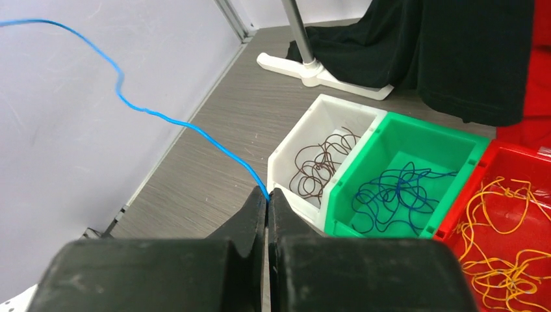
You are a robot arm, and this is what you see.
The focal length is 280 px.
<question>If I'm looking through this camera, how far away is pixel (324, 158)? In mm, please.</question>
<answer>477 mm from the camera.</answer>
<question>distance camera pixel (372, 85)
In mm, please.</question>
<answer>Its depth is about 460 mm.</answer>
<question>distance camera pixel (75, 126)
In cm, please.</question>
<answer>Approximately 63.0 cm.</answer>
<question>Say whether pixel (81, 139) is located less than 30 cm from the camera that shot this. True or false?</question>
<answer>false</answer>
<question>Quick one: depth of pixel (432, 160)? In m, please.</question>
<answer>0.387 m, roughly.</answer>
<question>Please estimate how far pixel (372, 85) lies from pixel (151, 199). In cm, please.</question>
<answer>Somewhere around 52.5 cm.</answer>
